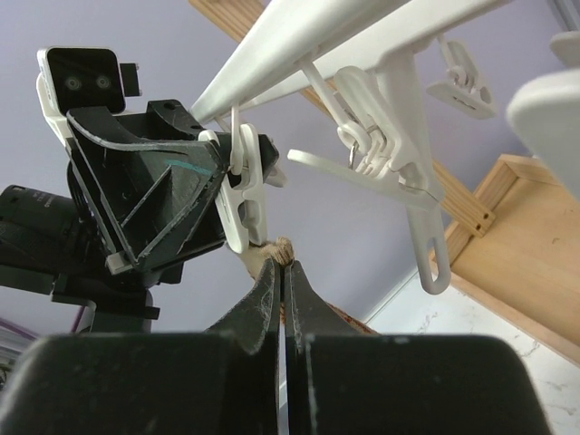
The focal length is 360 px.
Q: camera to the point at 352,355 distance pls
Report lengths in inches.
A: It's 1.3in away.
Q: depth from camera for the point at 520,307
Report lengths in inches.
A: I'd estimate 19.8in.
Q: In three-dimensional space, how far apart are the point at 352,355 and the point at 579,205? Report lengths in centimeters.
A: Around 63.8cm, point to point.
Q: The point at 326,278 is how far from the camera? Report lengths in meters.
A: The camera is 0.721m from the point at 326,278.
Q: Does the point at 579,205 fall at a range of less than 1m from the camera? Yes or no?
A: yes
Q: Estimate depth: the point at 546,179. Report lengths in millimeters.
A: I'd estimate 562mm.
